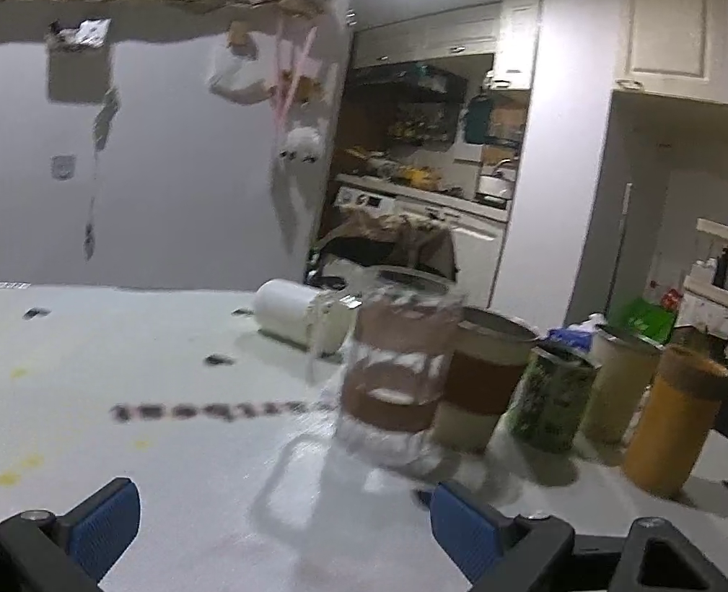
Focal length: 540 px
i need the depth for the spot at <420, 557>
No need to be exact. 27 cm
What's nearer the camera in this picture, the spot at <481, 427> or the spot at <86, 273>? The spot at <481, 427>
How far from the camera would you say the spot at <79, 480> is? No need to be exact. 26 cm
